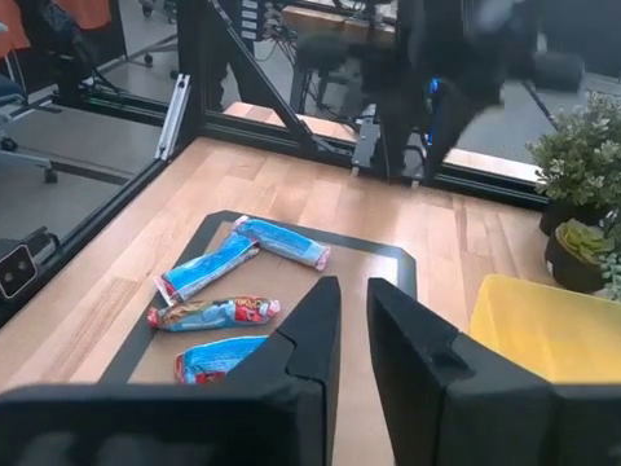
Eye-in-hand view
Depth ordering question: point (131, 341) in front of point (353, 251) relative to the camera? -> Yep
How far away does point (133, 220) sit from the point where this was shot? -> 56.3 cm
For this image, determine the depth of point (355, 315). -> 48.1 cm
